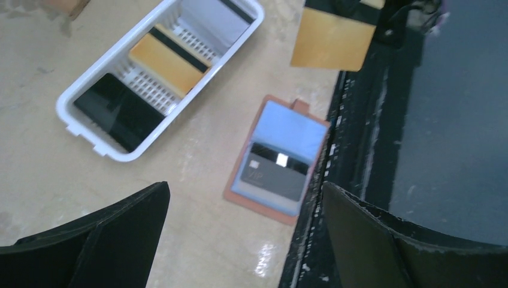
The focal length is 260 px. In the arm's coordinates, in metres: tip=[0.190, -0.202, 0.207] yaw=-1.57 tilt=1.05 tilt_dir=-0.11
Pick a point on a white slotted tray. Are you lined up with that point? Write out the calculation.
White slotted tray: at (115, 64)
Where the gripper would land if lowered vertically: (222, 193)
Gap right in the picture ≈ -0.135 m
Gap up in the picture ≈ 0.151 m
Picture right, in the arm's axes = (cos(yaw), sin(yaw)) = (cos(-1.57), sin(-1.57)) = (0.001, -1.000)
Picture up, in the arm's axes = (-sin(yaw), cos(yaw)) = (1.000, 0.001)
Move = gap right * picture right + gap up * picture up = -0.135 * (0.001, -1.000) + 0.151 * (1.000, 0.001) = (0.151, 0.135) m
Target = tip + move = (0.190, -0.202) + (0.151, 0.135) = (0.341, -0.067) m
Distance to move = sqrt(0.151^2 + 0.135^2) = 0.203 m
Lined up (within 0.02 m)? 0.203 >= 0.02, so no
